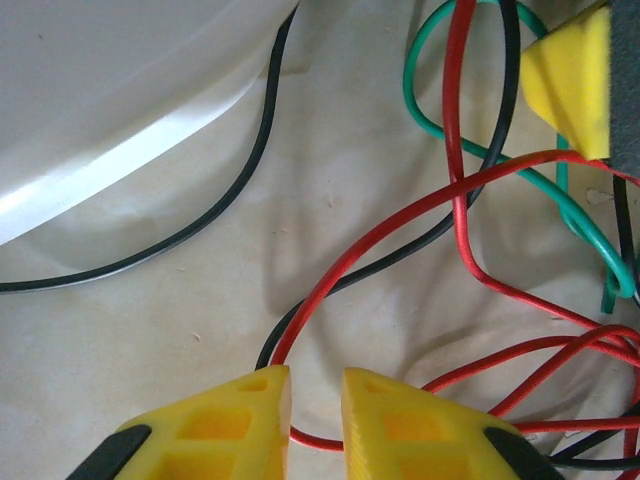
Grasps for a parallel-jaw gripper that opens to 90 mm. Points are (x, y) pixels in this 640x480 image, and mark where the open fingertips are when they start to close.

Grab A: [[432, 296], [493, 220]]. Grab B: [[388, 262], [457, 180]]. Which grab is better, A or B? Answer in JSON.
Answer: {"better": "A", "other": "blocked"}

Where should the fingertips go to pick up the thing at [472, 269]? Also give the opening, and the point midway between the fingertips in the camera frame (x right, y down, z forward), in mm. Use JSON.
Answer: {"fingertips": [[439, 292], [490, 228]], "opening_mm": 26, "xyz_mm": [48, 5, 124]}

